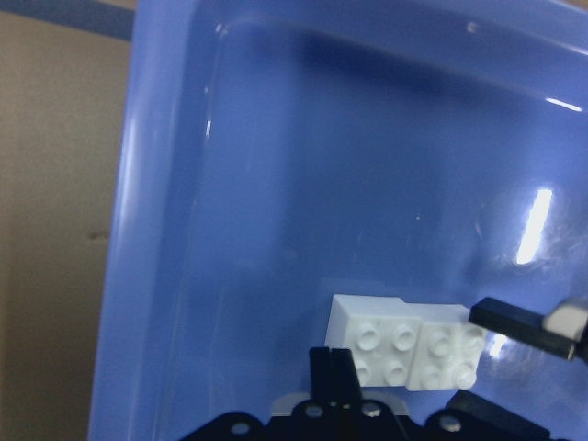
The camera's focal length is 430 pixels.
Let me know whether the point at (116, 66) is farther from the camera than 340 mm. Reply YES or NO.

NO.

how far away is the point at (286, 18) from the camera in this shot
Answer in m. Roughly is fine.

0.14 m.

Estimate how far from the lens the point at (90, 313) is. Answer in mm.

156 mm.

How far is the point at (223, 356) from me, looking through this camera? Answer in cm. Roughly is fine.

17 cm.

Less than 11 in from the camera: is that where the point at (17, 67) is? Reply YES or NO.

YES.

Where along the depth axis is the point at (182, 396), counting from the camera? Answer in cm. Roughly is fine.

17 cm.

